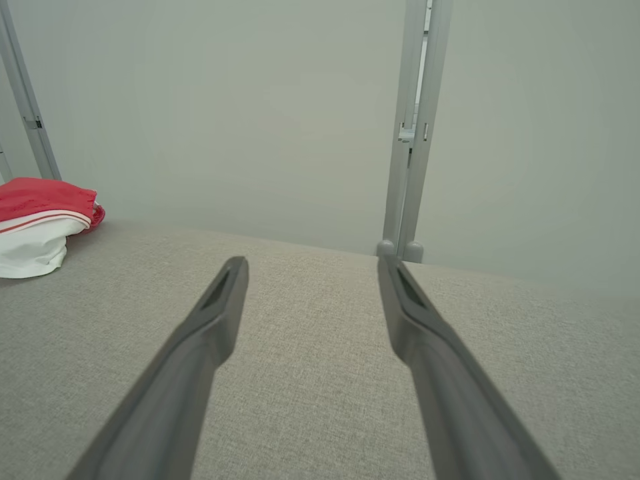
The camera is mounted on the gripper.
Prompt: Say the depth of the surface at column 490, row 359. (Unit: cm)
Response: approximately 27.8 centimeters

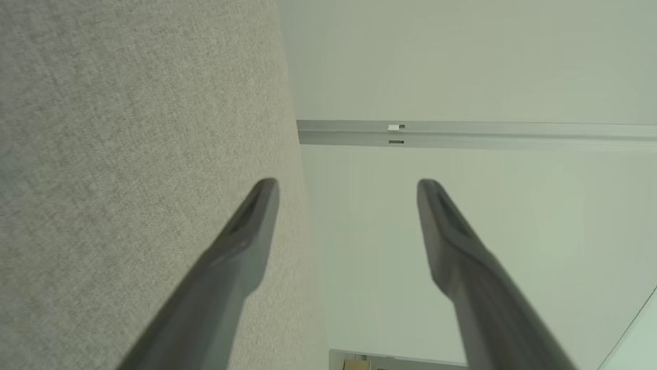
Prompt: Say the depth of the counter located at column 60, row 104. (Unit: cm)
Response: approximately 11.7 centimeters

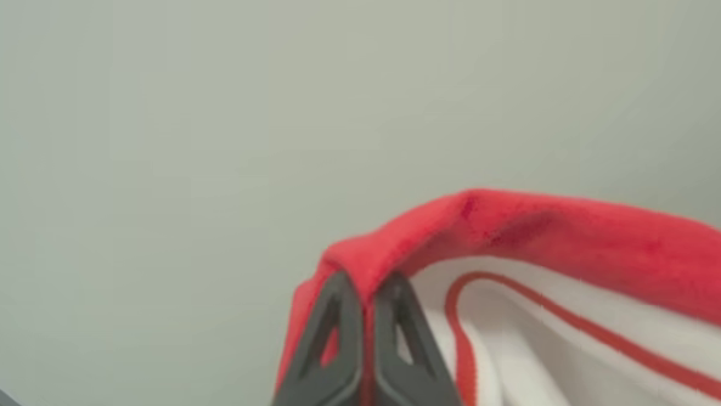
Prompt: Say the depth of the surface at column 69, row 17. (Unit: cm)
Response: approximately 38.9 centimeters

